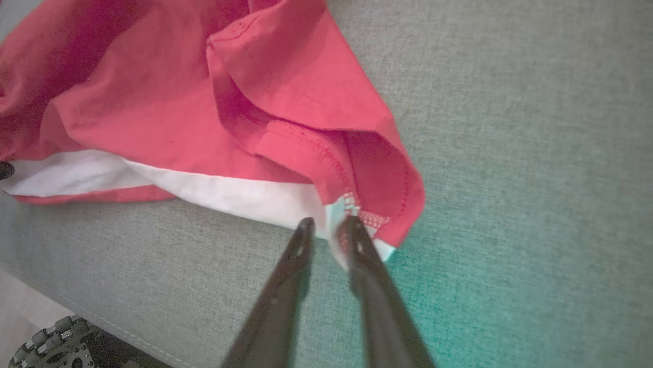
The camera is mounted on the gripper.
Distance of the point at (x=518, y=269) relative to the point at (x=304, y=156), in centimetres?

9.5 cm

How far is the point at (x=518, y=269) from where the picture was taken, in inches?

3.8 in

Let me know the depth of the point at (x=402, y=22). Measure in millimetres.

125 mm

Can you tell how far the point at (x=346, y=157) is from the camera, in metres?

0.106 m

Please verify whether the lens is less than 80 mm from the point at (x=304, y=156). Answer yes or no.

No

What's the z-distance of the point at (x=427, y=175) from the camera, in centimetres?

10.9 cm

